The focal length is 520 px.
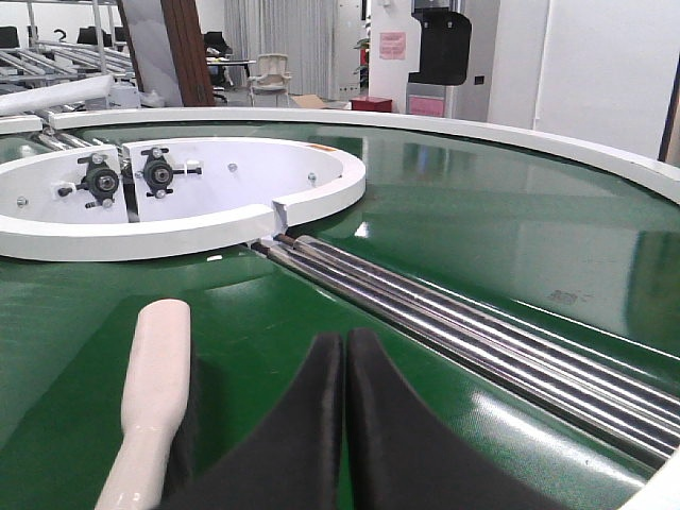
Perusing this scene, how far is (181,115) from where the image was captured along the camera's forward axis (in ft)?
5.35

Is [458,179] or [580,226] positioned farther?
[458,179]

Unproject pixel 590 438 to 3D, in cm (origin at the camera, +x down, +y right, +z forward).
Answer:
(13.2, 16.4, 34.8)

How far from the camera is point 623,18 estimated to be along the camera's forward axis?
299.7 cm

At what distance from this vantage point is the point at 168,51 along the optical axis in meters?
2.00

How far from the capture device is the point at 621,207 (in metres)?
0.82

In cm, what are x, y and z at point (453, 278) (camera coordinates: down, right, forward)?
(4.6, 12.3, 58.0)

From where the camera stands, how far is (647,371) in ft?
1.37

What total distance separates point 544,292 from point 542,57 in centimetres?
325.8

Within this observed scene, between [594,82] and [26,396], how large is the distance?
3476mm

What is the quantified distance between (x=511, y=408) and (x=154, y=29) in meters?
2.07

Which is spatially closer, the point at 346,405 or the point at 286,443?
the point at 286,443

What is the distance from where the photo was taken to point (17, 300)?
521 millimetres

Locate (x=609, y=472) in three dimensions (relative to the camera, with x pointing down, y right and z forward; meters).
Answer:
(0.143, 0.162, 0.321)

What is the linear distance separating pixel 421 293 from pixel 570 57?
3.25 m

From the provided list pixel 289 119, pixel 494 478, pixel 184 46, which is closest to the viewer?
pixel 494 478

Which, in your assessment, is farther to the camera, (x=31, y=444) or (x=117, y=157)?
(x=117, y=157)

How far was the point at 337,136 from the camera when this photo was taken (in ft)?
4.70

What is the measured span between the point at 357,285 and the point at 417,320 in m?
0.09

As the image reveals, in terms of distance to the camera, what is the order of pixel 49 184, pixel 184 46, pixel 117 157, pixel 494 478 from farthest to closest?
pixel 184 46
pixel 117 157
pixel 49 184
pixel 494 478

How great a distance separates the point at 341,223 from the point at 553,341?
36.4 cm

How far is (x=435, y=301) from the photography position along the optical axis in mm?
526

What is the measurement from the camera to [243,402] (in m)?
0.38
